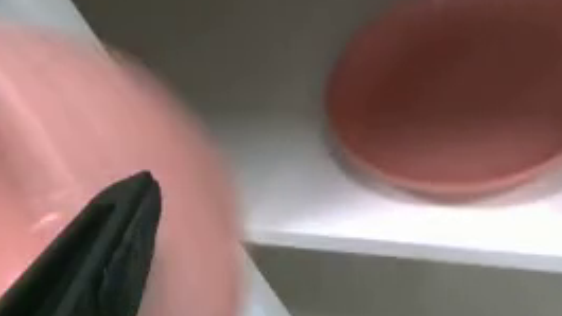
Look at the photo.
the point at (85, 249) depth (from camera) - 4.1 in
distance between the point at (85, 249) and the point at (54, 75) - 3.4 in
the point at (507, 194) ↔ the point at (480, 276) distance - 11.9 in
